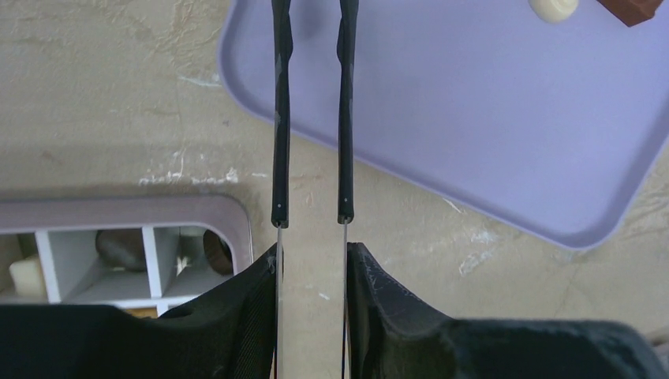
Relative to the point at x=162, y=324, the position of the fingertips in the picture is higher.
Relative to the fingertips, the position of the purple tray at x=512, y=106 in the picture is higher.
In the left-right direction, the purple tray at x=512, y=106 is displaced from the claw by 12.8 centimetres to the right.
